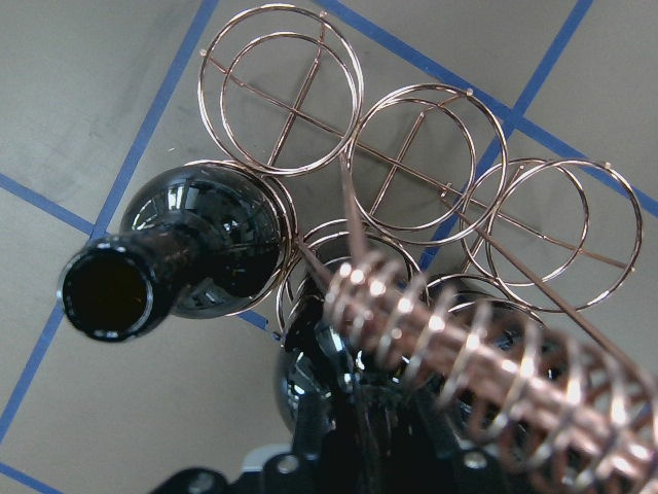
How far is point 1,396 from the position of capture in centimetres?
40.8

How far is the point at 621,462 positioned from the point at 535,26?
0.998 ft

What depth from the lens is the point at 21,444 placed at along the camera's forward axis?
0.42 meters

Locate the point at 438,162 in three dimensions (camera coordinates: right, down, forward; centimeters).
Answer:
(7.9, -6.3, 36.5)

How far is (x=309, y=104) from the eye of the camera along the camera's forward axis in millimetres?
359

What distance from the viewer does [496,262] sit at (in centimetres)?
37.9

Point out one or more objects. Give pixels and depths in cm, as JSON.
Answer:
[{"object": "basket", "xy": [441, 329], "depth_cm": 17.1}]

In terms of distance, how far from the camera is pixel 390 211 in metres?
0.37

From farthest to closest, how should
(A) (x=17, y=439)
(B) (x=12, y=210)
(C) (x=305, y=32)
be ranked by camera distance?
(A) (x=17, y=439) > (B) (x=12, y=210) > (C) (x=305, y=32)

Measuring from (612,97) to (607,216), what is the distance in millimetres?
90

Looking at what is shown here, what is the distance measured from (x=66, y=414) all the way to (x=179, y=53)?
31.8 centimetres

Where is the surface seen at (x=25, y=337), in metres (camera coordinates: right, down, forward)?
(-0.260, 0.078, 0.397)

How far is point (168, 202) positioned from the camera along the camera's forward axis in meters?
0.20

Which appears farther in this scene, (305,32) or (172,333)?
(172,333)

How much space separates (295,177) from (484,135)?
148 millimetres

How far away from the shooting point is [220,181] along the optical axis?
0.689ft

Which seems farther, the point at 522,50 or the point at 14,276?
the point at 14,276

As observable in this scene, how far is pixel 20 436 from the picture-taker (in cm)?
41.5
